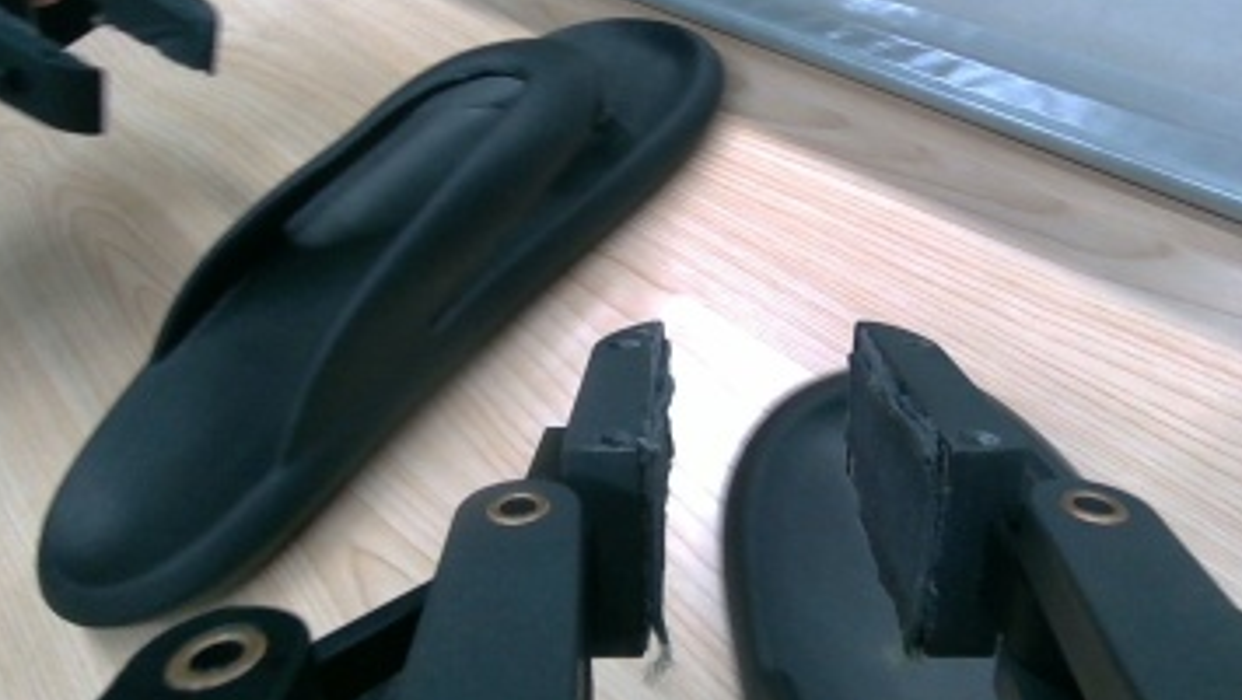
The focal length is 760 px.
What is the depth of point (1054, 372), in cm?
21.3
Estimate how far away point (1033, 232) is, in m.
0.24
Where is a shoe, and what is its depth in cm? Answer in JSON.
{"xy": [369, 278], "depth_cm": 21.8}
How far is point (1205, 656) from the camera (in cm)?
5.2
